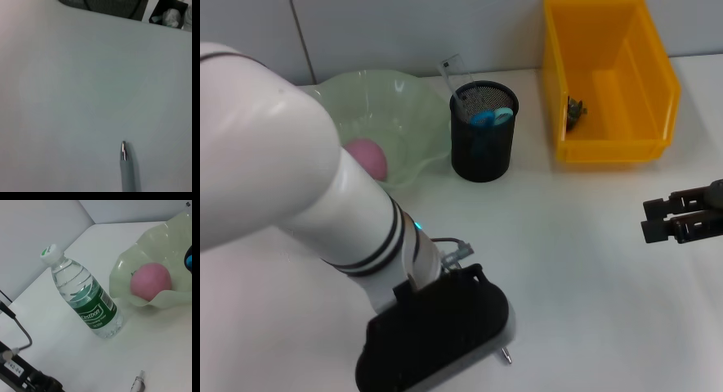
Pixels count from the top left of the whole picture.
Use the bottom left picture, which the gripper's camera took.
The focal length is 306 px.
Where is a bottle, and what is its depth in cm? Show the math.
Pixel: (83, 294)
Edges: (44, 250), (118, 331)
Size in pixels = sqrt((118 - 44)**2 + (331 - 250)**2) = 110 px
Actual size ~ 18.1 cm
Distance from the camera = focal length * actual size / size in pixels = 306 * 18.1 / 110 = 50.4 cm
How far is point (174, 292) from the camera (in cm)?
41.4
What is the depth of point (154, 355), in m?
0.428
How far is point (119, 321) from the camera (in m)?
0.509
